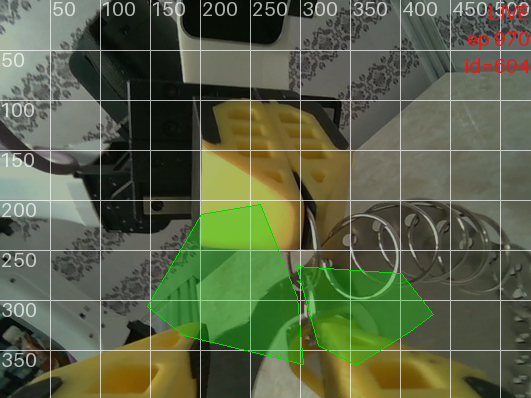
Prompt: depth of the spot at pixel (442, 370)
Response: Somewhere near 65 mm.

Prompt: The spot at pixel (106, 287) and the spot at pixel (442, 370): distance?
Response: Close to 823 mm.

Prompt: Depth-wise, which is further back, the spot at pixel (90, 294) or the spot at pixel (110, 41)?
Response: That would be the spot at pixel (90, 294).

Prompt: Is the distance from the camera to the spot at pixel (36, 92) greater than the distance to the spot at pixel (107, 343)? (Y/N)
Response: Y

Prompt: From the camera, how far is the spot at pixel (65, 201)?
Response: Estimated at 273 mm.

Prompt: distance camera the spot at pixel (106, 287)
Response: Its depth is about 772 mm.

